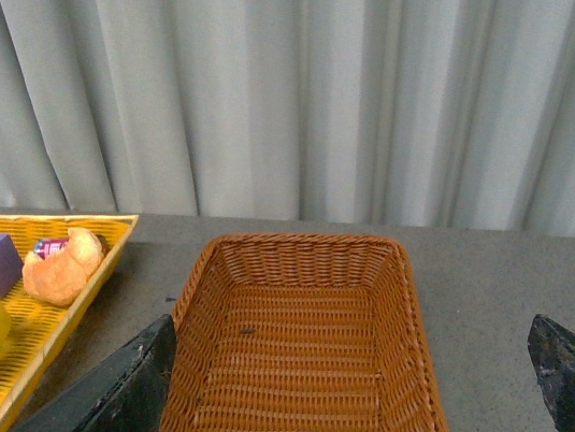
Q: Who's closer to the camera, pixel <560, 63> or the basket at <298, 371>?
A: The basket at <298, 371>.
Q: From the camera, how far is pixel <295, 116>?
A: 64.4 cm.
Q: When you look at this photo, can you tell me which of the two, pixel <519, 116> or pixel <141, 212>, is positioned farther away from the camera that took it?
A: Pixel <141, 212>.
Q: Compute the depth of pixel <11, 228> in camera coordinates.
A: 61.8 cm.
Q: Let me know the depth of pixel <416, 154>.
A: 65.2 cm.
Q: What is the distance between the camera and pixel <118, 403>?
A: 8.0 cm.
